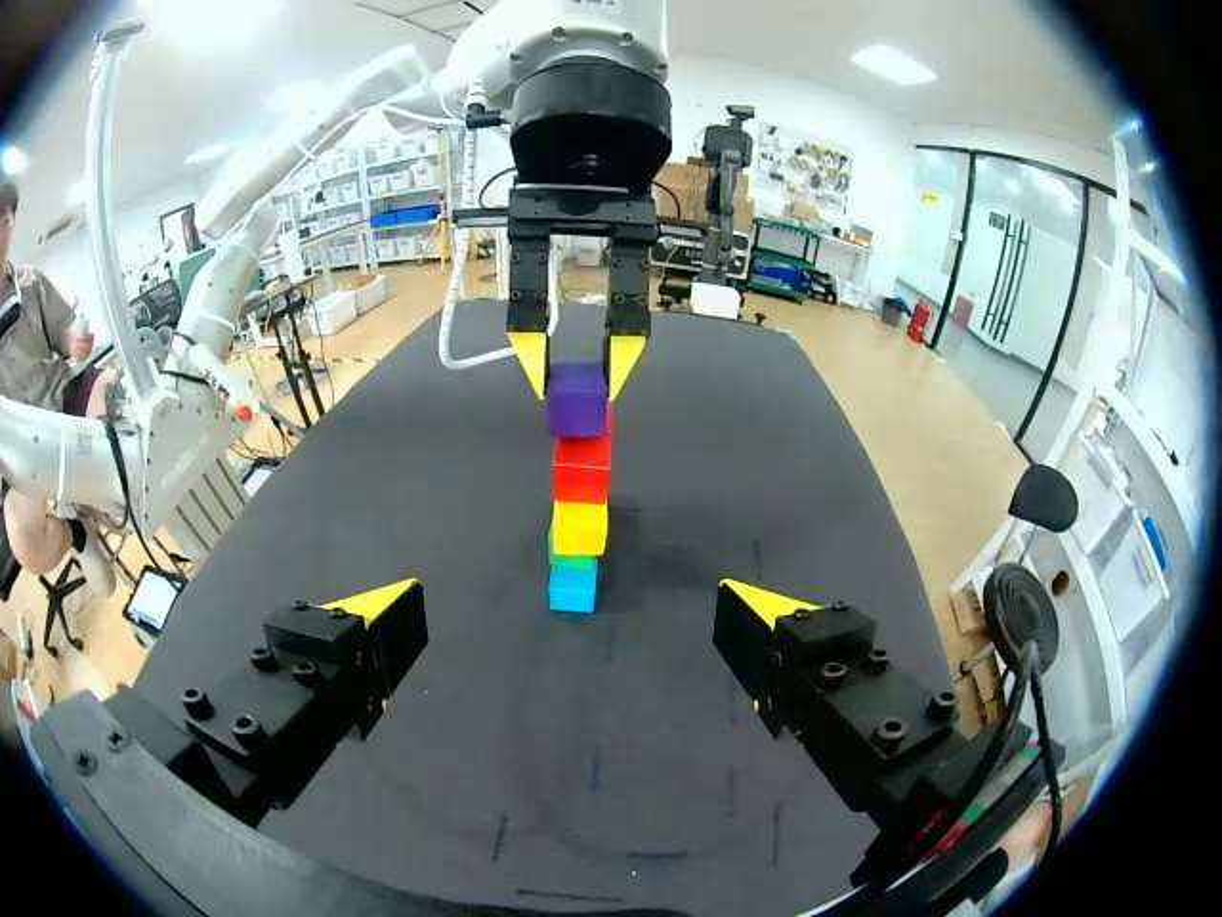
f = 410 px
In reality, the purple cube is 30 millimetres wide.
